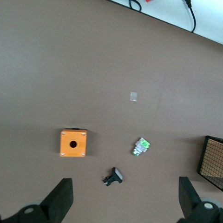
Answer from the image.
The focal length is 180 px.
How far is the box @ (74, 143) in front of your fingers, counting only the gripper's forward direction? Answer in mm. Looks like 379 mm.
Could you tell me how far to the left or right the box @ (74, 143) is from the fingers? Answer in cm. 18.6 cm left to line up with the box @ (74, 143).
